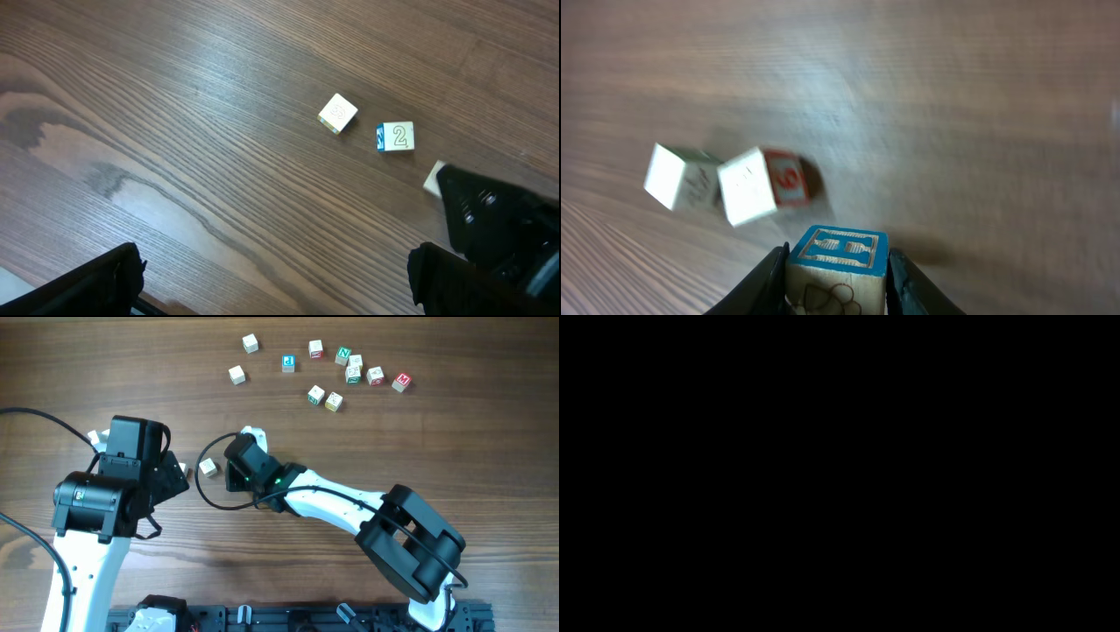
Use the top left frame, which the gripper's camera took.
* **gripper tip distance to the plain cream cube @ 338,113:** 22.5 cm
